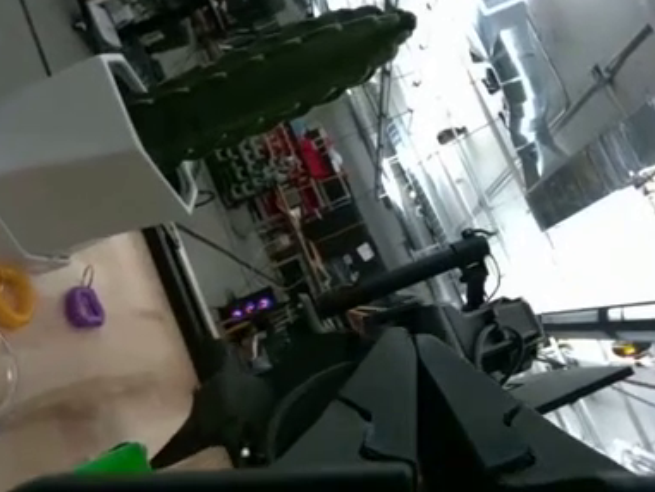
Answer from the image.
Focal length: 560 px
Of the pair the point at (112,6) and the point at (234,190), the one farther out is the point at (234,190).
The point at (566,145) sits 3.39 m from the camera.
In this photo, of the point at (533,14) and the point at (55,384), the more distant one is the point at (533,14).
Relative to the camera, the point at (28,243) sits at a depth of 0.37 m.
